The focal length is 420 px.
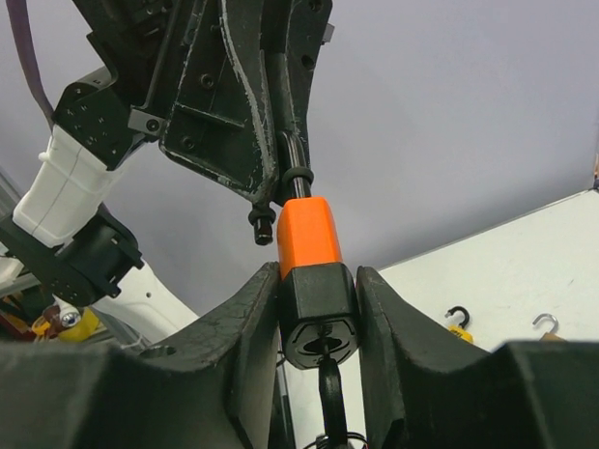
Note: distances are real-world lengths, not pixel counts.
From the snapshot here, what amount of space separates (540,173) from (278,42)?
2.698 feet

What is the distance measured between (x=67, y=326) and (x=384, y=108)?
2.718 ft

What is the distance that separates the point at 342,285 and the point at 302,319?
1.5cm

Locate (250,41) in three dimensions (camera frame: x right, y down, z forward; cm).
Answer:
(-2.1, -7.8, 18.0)

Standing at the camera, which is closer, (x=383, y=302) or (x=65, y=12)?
(x=383, y=302)

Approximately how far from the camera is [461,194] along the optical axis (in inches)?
32.90

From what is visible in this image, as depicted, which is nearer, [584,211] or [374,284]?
[374,284]

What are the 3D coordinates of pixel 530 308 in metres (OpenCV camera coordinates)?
(0.379, 0.138, 0.659)

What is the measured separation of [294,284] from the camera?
0.117 meters

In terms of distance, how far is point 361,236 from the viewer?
855mm

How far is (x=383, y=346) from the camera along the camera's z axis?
0.091m

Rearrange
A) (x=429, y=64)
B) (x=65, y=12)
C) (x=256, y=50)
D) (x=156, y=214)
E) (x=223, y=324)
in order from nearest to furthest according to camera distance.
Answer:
(x=223, y=324)
(x=256, y=50)
(x=65, y=12)
(x=429, y=64)
(x=156, y=214)

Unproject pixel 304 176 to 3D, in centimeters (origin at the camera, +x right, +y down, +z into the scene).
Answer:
(0.2, -1.8, 15.4)

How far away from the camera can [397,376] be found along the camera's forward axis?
0.259 feet

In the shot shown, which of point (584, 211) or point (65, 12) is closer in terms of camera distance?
point (65, 12)

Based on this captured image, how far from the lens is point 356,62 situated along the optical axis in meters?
0.675

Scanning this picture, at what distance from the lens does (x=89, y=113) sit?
31.6cm

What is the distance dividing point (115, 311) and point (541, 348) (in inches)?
21.18

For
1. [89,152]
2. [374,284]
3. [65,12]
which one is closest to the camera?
[374,284]

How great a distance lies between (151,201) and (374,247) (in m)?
0.444

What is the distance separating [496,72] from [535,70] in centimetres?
7.8

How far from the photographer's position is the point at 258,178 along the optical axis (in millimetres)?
155

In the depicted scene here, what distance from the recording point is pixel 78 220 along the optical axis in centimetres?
43.1
